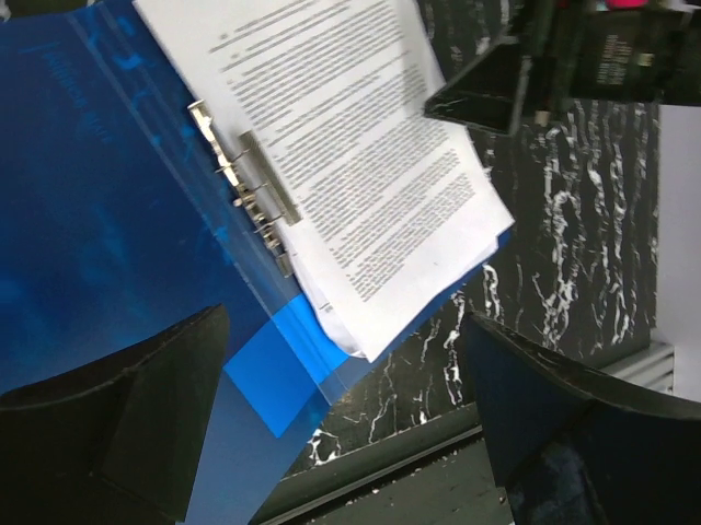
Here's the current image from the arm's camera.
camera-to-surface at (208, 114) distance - 10.8 inches.
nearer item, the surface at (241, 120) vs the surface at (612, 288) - The surface at (241, 120).
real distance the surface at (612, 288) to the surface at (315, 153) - 18.9 inches.
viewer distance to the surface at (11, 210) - 9.1 inches.
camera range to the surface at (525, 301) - 18.9 inches.
